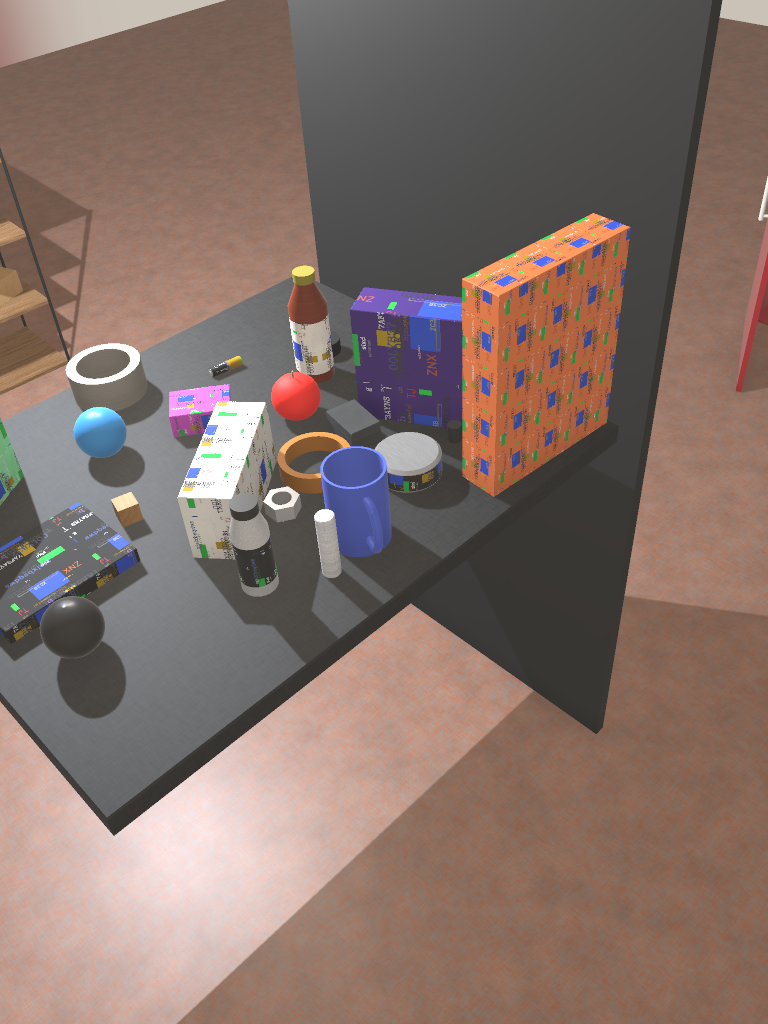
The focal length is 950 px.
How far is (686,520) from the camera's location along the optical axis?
216.9cm

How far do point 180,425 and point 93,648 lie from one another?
0.38 metres

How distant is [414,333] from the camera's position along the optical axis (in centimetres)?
117.8

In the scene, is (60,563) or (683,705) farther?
(683,705)

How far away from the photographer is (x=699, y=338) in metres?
2.72

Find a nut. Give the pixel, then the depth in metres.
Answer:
[285, 499], 1.164 metres

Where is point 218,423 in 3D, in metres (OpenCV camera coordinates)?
(-0.199, -0.106, 1.141)

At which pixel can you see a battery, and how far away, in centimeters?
[225, 366], 138.3 centimeters

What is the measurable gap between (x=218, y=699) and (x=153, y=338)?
7.001ft

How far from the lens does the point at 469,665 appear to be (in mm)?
1898

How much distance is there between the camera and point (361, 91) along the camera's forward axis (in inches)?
53.10

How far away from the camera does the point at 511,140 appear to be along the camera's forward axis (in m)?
1.20

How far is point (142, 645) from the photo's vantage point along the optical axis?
3.323 ft

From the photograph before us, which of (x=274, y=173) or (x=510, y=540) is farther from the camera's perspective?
(x=274, y=173)

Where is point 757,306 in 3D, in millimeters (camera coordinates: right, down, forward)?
(922, -507, 2345)

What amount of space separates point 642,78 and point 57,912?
1497 millimetres

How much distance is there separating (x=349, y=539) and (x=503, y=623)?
79.3 cm

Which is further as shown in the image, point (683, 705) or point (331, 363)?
point (683, 705)

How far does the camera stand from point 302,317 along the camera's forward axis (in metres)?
1.28
